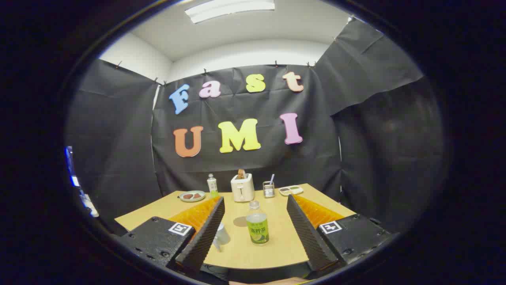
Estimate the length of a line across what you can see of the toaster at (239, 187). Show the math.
True size ≈ 12.7 cm
Opposite edges: (231, 189), (253, 186)
Size in pixels = √((253 − 231)² + (189 − 186)²) = 22 px
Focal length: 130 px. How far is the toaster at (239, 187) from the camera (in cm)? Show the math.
Distance from the camera = focal length × true size / size in pixels = 130 × 12.7 / 22 = 75.0 cm
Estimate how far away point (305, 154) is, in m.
1.038
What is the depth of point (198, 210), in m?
0.101
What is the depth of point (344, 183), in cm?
91.6
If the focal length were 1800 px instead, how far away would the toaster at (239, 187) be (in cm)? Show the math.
Distance from the camera = focal length × true size / size in pixels = 1800 × 12.7 / 22 = 1039.1 cm
